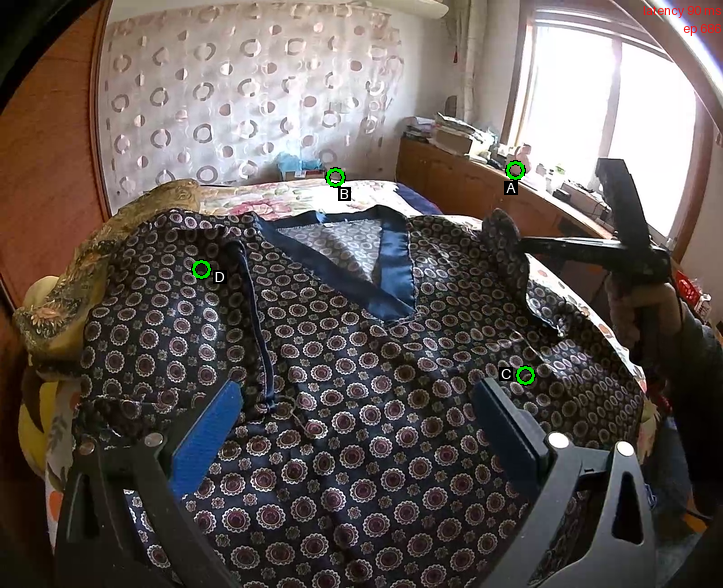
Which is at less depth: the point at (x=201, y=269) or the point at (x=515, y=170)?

point at (x=201, y=269)

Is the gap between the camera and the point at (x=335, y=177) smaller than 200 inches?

yes

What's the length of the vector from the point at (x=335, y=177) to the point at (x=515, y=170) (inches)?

52.7

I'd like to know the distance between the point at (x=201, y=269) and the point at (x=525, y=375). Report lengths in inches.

12.8

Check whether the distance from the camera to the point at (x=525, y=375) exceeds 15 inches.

no

